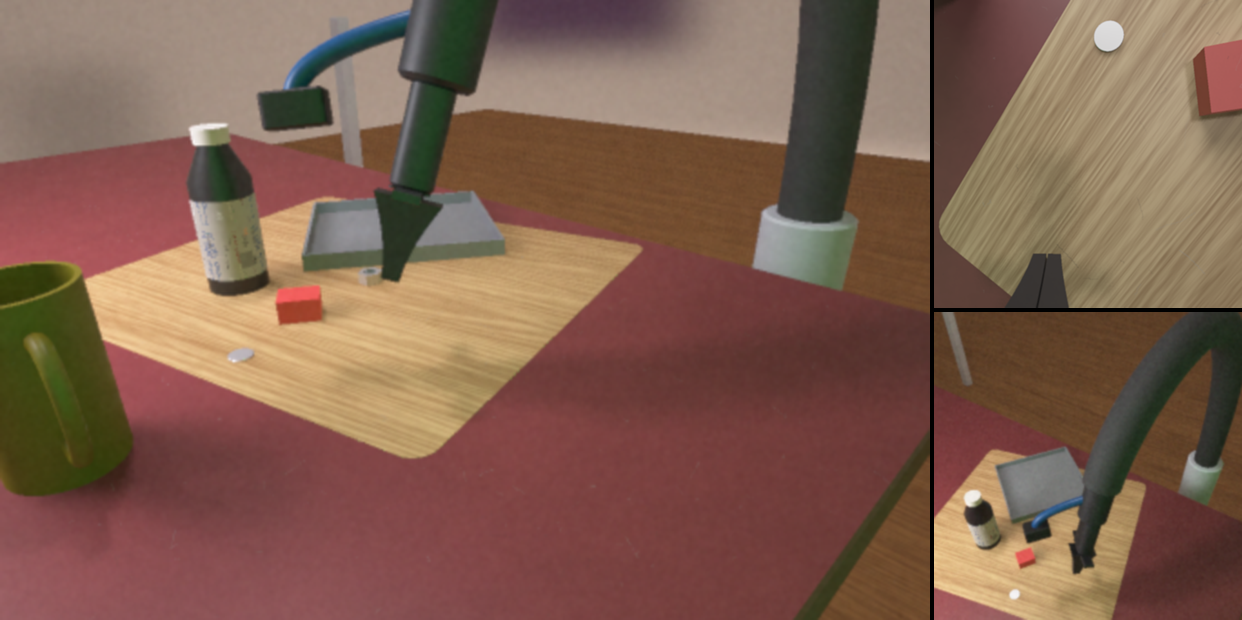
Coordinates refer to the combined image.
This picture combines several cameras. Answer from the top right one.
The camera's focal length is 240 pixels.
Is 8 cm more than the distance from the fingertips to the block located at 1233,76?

No

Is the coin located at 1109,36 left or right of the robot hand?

Right

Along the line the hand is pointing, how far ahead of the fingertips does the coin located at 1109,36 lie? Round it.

Approx. 9 cm

